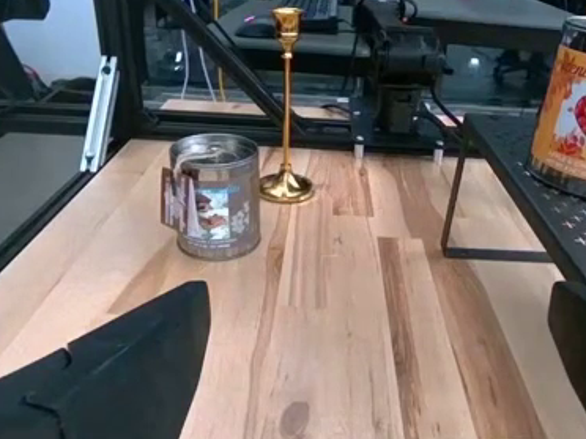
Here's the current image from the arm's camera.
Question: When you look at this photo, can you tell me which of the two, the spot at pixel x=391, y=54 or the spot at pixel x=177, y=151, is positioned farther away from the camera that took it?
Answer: The spot at pixel x=391, y=54 is further away.

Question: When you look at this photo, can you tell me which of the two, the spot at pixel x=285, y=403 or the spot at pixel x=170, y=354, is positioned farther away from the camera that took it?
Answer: The spot at pixel x=285, y=403 is further away.

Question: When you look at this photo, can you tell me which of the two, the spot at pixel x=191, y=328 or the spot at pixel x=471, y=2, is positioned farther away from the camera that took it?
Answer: The spot at pixel x=471, y=2 is further away.

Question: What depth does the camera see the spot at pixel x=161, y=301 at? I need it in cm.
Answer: The spot at pixel x=161, y=301 sits about 9.5 cm away.

